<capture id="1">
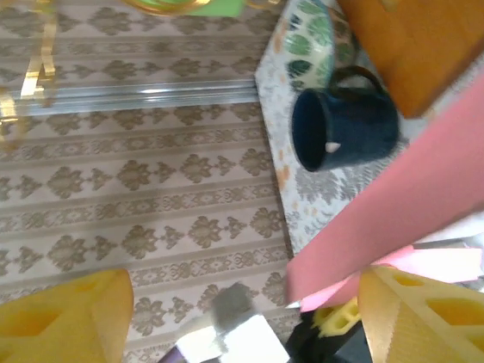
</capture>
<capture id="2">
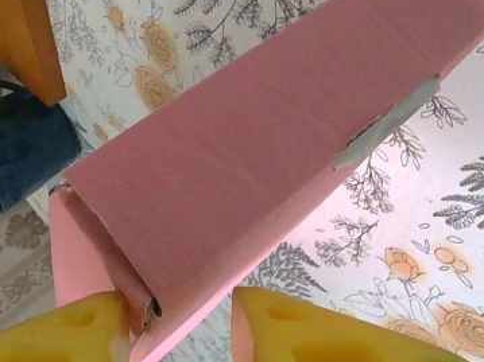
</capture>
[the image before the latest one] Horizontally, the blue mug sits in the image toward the right.
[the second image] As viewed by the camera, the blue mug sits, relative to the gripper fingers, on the left.
